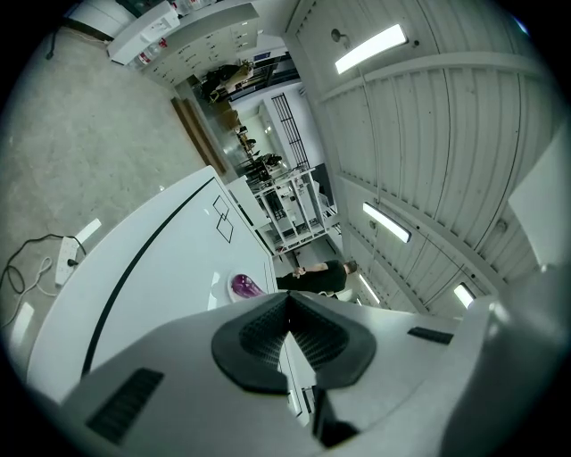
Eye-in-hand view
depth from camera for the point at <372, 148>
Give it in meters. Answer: Approx. 1.84 metres.
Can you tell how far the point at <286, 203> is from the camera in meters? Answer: Approx. 3.03 metres.
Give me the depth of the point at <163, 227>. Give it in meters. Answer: Approx. 0.17 metres.
